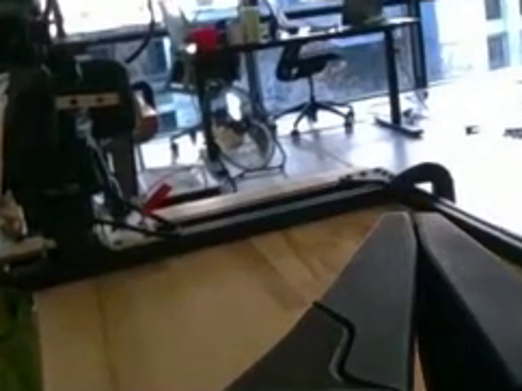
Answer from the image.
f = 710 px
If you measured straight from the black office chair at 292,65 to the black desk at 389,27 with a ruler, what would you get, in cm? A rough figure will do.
About 68 cm
